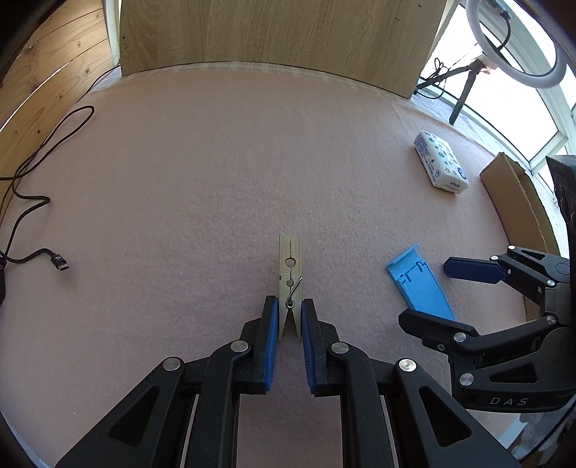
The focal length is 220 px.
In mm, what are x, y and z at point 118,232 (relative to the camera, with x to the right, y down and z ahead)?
(-124, -10, 126)

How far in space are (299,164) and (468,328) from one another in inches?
6.70

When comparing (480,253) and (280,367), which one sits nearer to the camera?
(280,367)

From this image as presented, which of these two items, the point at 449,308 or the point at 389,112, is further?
the point at 389,112

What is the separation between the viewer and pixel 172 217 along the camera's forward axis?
0.139 m

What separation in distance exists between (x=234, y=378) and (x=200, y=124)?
214 mm

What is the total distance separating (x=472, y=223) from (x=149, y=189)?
1.091 feet

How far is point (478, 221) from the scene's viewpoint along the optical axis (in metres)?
0.203

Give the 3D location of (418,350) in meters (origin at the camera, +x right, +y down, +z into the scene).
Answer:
(0.094, 0.076, 0.129)

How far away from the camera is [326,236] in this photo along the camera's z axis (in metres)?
0.153

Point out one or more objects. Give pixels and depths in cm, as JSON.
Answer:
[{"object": "wooden clothespin", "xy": [289, 273], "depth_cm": 12.5}, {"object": "pink mat", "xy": [215, 179], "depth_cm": 15.7}]

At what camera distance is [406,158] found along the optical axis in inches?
8.45

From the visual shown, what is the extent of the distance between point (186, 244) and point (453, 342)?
166 millimetres

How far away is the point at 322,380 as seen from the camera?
6.6 centimetres

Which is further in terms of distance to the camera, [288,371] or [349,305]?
[349,305]

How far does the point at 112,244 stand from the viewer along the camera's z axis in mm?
122

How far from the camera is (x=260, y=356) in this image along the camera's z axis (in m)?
0.075

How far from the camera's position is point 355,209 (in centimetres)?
16.8
